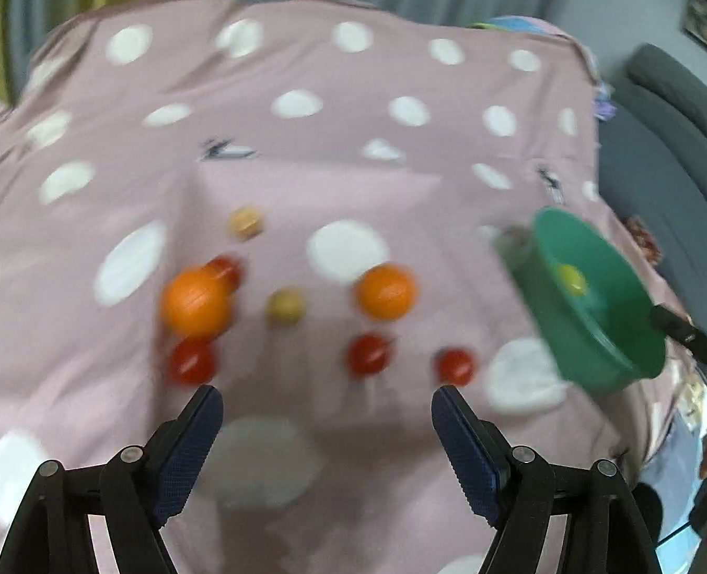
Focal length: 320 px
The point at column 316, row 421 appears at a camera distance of 18.1cm.
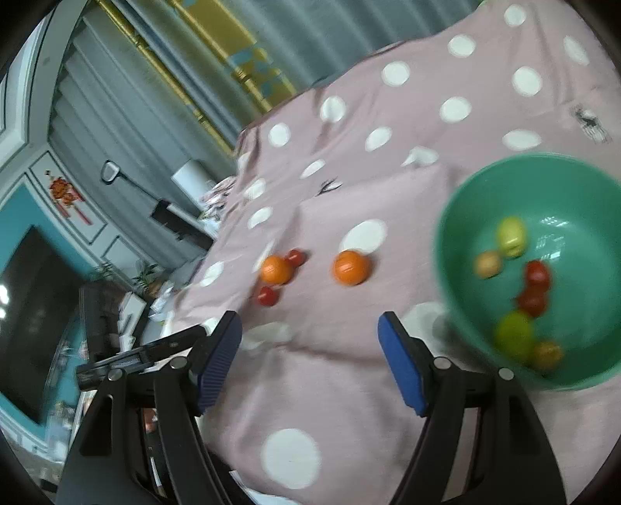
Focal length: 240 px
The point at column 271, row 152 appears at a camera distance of 69.8cm.
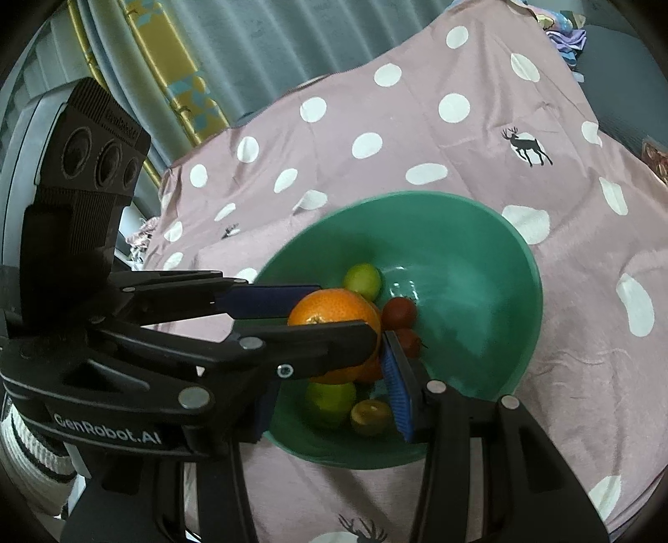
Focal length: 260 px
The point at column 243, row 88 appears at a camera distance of 79.7cm.
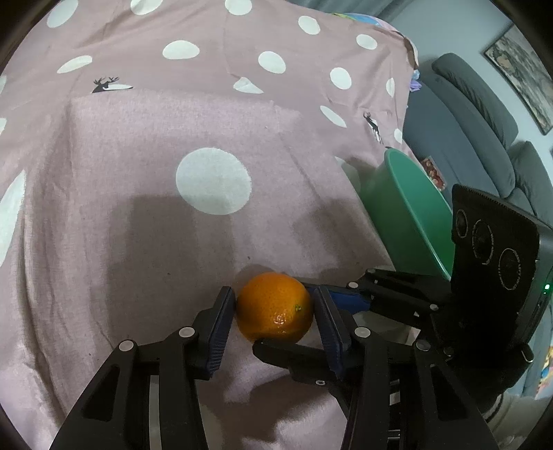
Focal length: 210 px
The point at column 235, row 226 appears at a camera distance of 16.2cm.
